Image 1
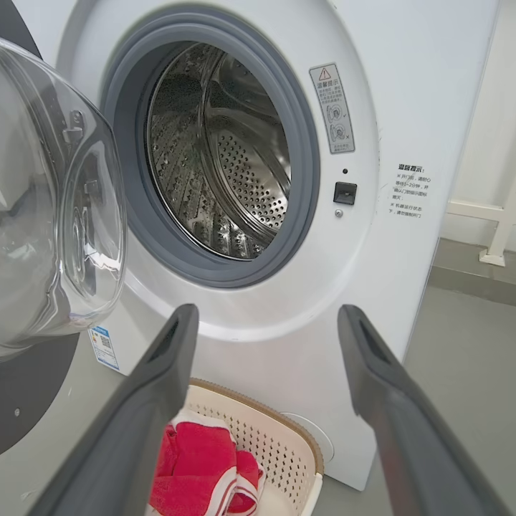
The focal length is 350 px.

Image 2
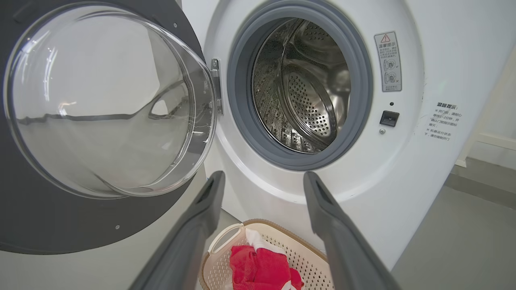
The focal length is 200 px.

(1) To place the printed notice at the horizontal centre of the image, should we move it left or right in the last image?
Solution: Left
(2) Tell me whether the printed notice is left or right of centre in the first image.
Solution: Right
